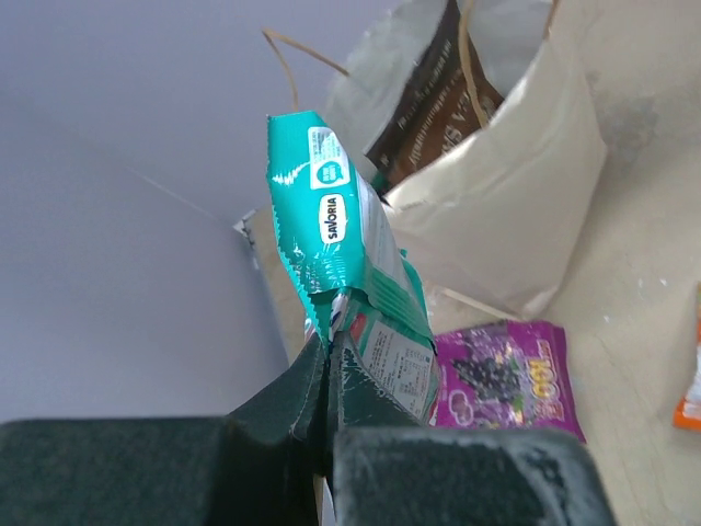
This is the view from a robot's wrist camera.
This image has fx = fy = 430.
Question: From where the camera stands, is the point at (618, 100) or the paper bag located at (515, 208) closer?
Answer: The paper bag located at (515, 208)

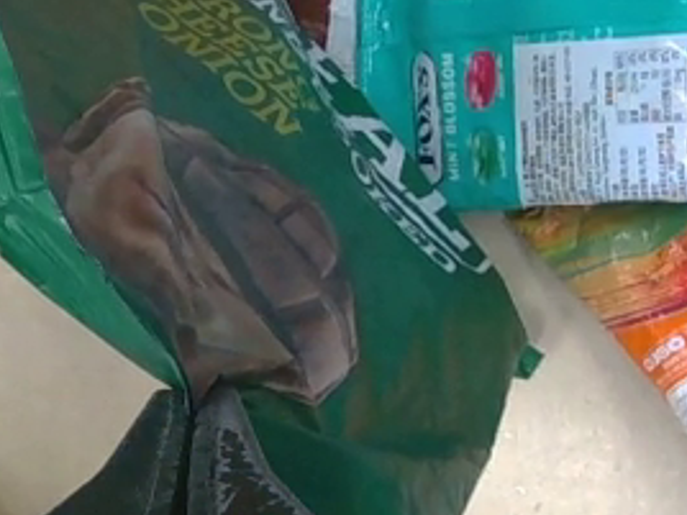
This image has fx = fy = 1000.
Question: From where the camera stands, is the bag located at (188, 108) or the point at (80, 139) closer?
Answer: The point at (80, 139)

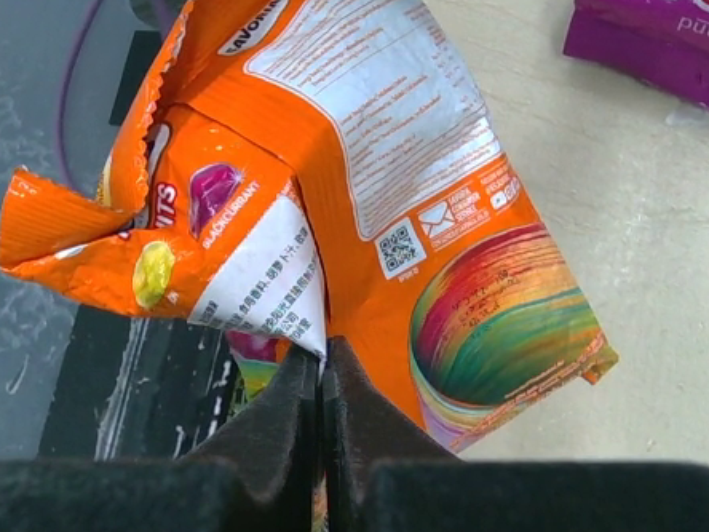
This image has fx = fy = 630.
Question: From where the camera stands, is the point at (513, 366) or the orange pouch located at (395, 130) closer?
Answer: The orange pouch located at (395, 130)

